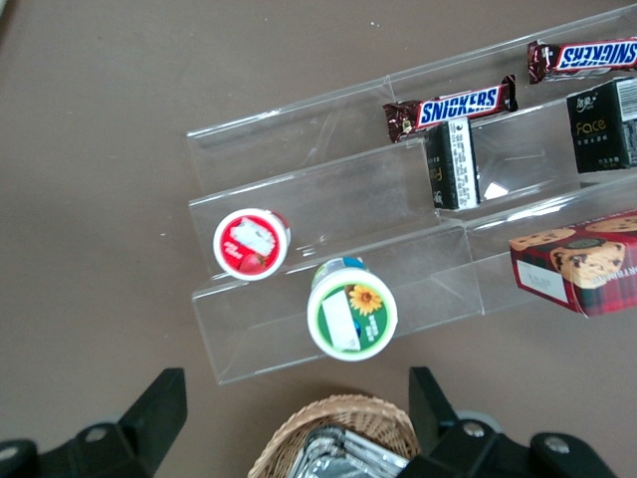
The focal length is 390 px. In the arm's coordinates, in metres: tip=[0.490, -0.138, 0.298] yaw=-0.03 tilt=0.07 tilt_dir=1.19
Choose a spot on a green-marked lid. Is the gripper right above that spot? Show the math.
Green-marked lid: at (350, 308)
Spot straight below the gripper: (304, 320)
Error right in the image ~ 0.028 m
Error up in the image ~ 0.007 m
Image right, in the arm's axes = (cos(yaw), sin(yaw)) = (cos(-0.03), sin(-0.03)) = (1.000, -0.030)
Image up, in the arm's axes = (-sin(yaw), cos(yaw)) = (0.030, 1.000)
Move = error right * image right + error up * image up = 0.028 * (1.000, -0.030) + 0.007 * (0.030, 1.000) = (0.028, 0.006) m
Goal = tip + move = (0.490, -0.138) + (0.028, 0.006) = (0.518, -0.132) m
Length of the move = sqrt(0.028**2 + 0.006**2) = 0.029 m
Lined up (within 0.02 m)? 0.029 >= 0.02, so no
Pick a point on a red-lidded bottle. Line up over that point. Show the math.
Red-lidded bottle: at (251, 244)
Spot straight below the gripper: (304, 320)
Error right in the image ~ -0.041 m
Error up in the image ~ 0.042 m
Image right, in the arm's axes = (cos(yaw), sin(yaw)) = (cos(-0.03), sin(-0.03)) = (1.000, -0.030)
Image up, in the arm's axes = (-sin(yaw), cos(yaw)) = (0.030, 1.000)
Move = error right * image right + error up * image up = -0.041 * (1.000, -0.030) + 0.042 * (0.030, 1.000) = (-0.040, 0.043) m
Goal = tip + move = (0.490, -0.138) + (-0.040, 0.043) = (0.450, -0.095) m
Length of the move = sqrt((-0.040)**2 + 0.043**2) = 0.059 m
Lined up to begin with (within 0.02 m)? 0.059 >= 0.02, so no
